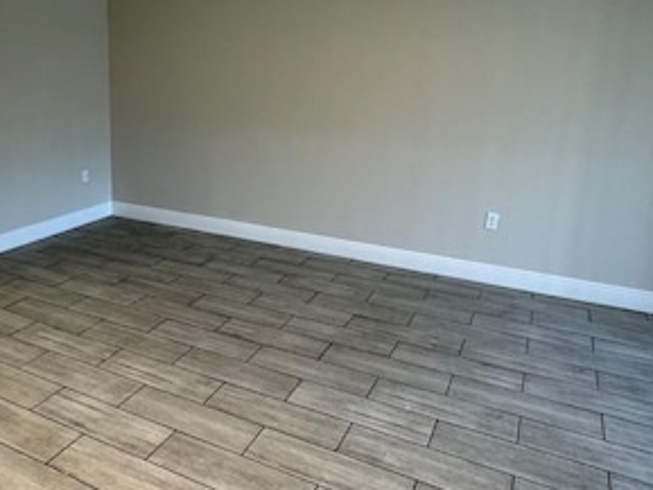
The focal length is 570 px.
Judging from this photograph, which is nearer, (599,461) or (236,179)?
(599,461)

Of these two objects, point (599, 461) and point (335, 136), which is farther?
point (335, 136)

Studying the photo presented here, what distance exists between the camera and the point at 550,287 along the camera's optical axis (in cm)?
421

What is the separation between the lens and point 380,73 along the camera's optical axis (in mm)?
4167

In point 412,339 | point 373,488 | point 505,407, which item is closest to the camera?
point 373,488

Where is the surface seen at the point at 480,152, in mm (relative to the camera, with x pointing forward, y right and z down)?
(4113, 993, -659)

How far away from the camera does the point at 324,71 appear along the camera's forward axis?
4295mm

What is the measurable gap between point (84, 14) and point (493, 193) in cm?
354

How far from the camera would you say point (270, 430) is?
2.51 meters

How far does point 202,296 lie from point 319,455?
159 cm

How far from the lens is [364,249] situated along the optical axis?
4577mm

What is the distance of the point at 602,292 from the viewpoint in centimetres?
411

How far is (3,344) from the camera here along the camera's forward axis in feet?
9.35

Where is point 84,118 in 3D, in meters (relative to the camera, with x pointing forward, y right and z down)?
(4.68, -2.15, -1.12)

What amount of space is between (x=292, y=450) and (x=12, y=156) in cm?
314

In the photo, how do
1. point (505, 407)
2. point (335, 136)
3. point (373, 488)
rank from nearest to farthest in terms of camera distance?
1. point (373, 488)
2. point (505, 407)
3. point (335, 136)

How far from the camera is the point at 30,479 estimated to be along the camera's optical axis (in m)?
2.03

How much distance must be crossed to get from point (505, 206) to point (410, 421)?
198cm

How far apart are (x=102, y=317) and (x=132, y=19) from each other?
2792mm

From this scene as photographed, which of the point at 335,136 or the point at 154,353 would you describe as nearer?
the point at 154,353

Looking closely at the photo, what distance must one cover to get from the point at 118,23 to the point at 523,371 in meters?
4.09

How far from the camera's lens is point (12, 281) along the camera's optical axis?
361 cm

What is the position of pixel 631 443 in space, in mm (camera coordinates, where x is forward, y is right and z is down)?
(2748, 1210, 796)
